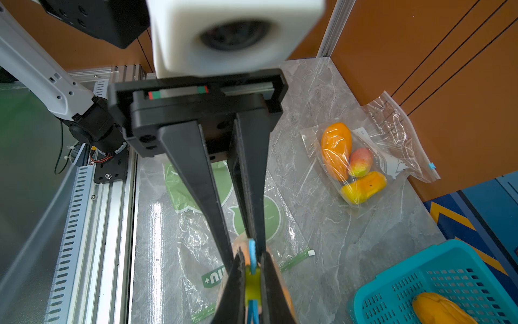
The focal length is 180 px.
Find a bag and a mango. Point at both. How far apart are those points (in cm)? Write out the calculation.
Bag: at (365, 147), depth ≈ 47.6 cm
Mango: at (337, 138), depth ≈ 47.0 cm
Difference in the image plane ≈ 8.1 cm
Depth difference = 47.6 − 47.0 = 0.6 cm
Straight-line distance = √(difference in the image plane² + depth difference²) = √(8.1² + 0.6²) = 8.1 cm
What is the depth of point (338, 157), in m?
0.458
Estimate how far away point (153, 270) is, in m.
0.369
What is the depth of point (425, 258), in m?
0.316
